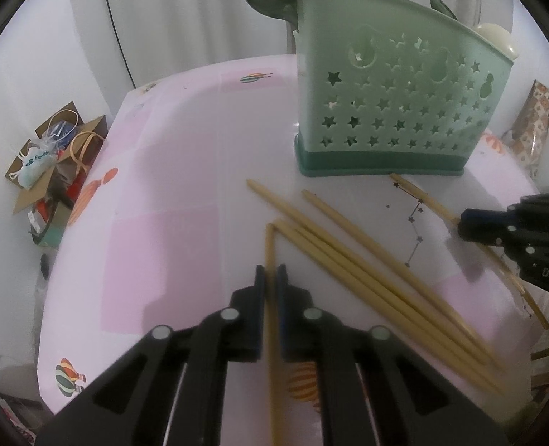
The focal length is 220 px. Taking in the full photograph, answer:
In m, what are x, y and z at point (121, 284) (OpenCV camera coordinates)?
(-0.120, 0.049, 0.138)

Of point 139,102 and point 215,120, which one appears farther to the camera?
point 139,102

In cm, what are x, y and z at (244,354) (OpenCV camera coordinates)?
(-1.1, 4.7, 6.8)

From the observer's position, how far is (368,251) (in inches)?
5.47

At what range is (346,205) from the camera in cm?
16.0

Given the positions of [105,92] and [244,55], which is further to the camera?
[244,55]

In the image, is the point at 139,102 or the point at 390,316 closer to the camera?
the point at 390,316

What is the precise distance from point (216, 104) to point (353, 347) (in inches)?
11.56

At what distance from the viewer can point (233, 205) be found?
167 mm

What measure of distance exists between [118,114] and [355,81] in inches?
16.28

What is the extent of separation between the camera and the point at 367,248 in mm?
140

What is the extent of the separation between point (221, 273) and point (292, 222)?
61 mm

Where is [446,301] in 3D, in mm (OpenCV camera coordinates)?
(122, 56, 113)

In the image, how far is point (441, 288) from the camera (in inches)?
4.70

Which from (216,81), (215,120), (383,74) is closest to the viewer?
(383,74)

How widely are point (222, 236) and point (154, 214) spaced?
69 mm

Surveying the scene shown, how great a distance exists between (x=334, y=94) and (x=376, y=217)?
0.09 meters

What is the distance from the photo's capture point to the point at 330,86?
0.361 feet

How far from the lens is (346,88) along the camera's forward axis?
11.0 cm

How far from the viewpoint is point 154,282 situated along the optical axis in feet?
0.46

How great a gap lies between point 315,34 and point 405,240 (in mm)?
146

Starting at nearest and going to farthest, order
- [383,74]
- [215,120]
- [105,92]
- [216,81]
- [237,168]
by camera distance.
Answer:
[383,74] < [237,168] < [215,120] < [216,81] < [105,92]

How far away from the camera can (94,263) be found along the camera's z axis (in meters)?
0.15
